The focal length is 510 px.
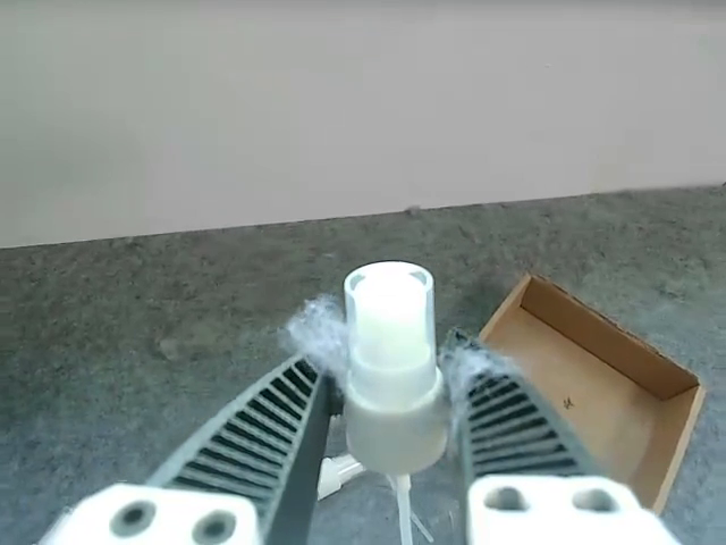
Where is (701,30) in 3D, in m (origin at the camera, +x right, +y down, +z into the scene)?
(0.273, -0.195, 0.411)

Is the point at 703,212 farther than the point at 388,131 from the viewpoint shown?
Yes

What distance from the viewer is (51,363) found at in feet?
1.265

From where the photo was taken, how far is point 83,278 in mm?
432

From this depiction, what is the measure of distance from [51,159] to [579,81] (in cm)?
42.3

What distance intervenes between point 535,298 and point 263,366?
0.235m

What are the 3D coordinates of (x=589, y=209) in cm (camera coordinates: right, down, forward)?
(24.0, -6.6, 54.4)

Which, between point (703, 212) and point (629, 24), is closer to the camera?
point (629, 24)

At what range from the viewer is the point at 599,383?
420 millimetres

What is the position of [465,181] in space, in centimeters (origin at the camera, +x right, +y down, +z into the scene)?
(10.0, -8.9, 50.0)

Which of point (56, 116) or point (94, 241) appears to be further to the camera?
point (94, 241)

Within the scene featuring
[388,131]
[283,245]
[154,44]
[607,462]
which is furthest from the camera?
[283,245]

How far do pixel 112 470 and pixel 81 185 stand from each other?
21.9cm

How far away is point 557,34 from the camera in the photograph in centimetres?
38.8

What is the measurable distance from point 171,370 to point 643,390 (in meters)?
0.377

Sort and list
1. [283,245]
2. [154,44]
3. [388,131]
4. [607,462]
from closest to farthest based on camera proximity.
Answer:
[154,44], [607,462], [388,131], [283,245]

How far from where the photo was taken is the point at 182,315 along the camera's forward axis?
420 millimetres

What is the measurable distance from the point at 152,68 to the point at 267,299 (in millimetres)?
194

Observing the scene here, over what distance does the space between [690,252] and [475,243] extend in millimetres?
223

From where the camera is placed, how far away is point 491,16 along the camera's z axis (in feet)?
1.193

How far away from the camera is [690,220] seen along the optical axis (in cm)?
54.9

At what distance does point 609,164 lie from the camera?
525 millimetres

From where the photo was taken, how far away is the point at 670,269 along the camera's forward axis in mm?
505
